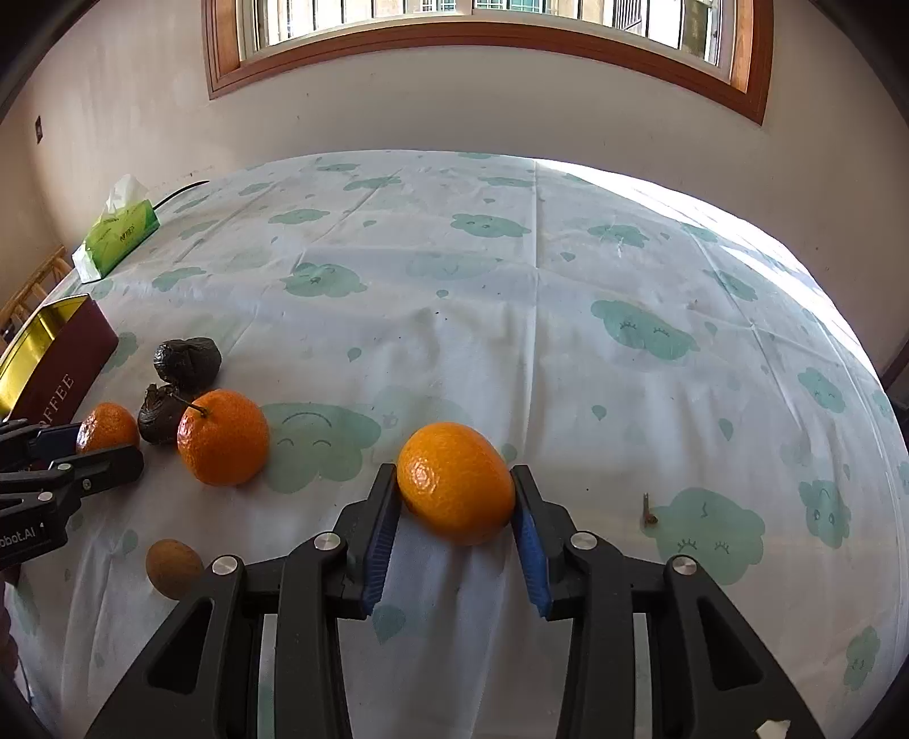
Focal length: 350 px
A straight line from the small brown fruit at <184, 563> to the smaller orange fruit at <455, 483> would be 10.1cm long.
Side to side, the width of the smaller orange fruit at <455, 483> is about 3.9cm.
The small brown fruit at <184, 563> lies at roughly 8.4cm from the camera.
